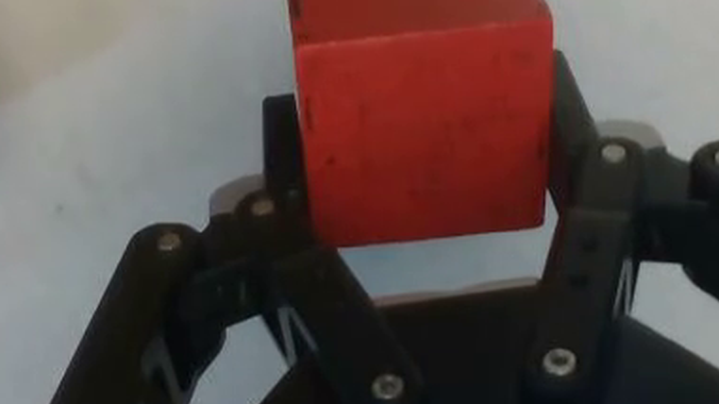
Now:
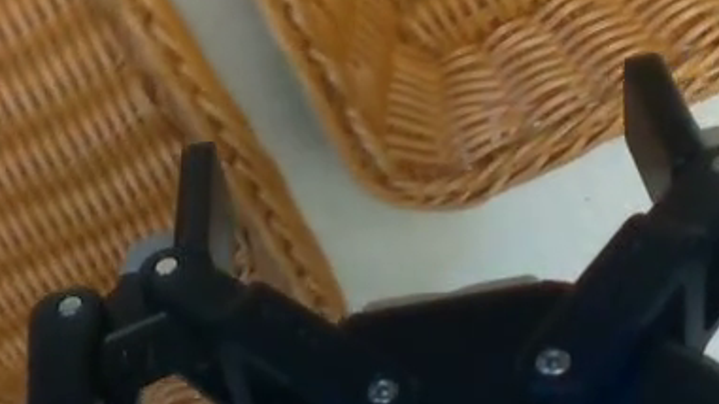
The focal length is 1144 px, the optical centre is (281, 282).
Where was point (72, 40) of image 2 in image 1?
out of view
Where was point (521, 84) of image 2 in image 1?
out of view
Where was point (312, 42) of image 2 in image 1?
out of view
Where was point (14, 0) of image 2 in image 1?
out of view
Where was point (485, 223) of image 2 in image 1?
out of view
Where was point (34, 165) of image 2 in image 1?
out of view
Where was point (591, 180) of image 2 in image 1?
out of view
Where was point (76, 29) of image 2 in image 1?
out of view
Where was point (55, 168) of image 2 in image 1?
out of view
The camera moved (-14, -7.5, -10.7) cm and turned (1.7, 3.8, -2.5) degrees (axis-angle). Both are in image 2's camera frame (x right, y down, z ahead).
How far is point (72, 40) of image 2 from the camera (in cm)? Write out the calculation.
In image 1: out of view, so can't triangulate
Depth by eye ≈ 40.6 cm
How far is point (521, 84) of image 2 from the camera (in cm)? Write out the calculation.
In image 1: out of view, so can't triangulate
Depth by eye ≈ 38.9 cm
